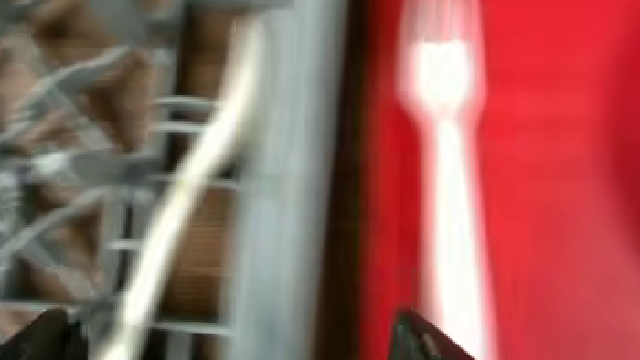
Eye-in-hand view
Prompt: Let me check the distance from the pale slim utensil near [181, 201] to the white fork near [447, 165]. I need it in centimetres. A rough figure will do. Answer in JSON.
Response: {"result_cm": 10}

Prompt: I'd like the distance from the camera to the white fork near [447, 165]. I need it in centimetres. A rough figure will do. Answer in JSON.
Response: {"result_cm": 23}

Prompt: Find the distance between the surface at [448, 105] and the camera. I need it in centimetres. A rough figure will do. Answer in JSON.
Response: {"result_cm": 23}

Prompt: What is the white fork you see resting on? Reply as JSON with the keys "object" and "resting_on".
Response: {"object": "white fork", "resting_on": "red surface"}

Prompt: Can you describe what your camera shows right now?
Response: The view is blurred, with a grey open-grid rack or basket on the left holding a long off-white object and some grey items. On the right, a white fork lies on a bright red surface. Dark tips, probably your gripper's, show at the bottom edge.

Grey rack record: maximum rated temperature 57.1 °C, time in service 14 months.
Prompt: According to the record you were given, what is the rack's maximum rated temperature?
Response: 57.1 °C

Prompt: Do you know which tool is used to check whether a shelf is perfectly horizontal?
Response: A spirit level

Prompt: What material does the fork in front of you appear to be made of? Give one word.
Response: Plastic

